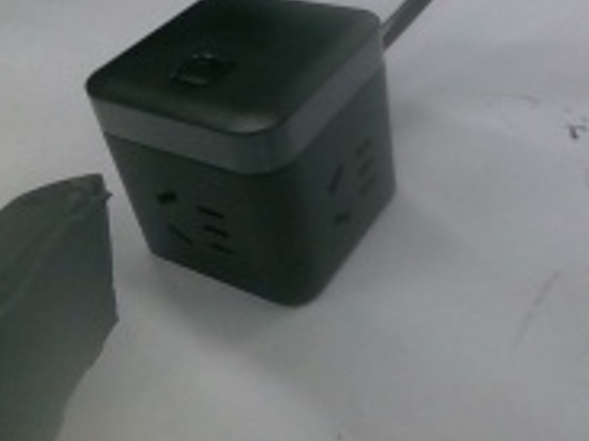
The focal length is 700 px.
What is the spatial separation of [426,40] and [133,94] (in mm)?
148

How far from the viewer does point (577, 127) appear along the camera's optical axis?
21.8 centimetres

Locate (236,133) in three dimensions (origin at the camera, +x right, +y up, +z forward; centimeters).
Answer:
(-1.2, 1.9, 14.9)

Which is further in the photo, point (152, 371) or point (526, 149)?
point (526, 149)

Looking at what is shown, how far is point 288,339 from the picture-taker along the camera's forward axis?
0.18 metres

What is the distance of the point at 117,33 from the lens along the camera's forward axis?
32.1 cm

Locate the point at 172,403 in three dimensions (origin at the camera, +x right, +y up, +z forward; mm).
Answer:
(-28, -42, 168)

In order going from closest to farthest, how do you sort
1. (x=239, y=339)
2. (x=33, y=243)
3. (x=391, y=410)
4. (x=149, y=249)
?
(x=33, y=243) → (x=391, y=410) → (x=239, y=339) → (x=149, y=249)

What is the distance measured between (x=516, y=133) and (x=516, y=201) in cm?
3.3

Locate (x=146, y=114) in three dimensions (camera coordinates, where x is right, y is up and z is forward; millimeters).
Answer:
(-34, 25, 162)

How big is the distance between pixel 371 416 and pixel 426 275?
44mm

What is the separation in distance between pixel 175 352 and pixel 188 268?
2.8cm

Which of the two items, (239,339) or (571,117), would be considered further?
(571,117)

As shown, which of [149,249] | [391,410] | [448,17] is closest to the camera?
[391,410]

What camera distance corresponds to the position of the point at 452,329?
6.68 inches

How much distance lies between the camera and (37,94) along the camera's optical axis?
0.29m

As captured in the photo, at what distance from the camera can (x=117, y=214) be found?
224mm

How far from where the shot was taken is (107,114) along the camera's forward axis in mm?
171

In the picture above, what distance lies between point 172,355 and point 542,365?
0.09m

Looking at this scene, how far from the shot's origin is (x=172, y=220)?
0.19 m

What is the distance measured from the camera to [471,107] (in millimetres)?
235

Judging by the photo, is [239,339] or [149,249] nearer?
[239,339]

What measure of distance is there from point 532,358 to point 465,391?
0.059ft
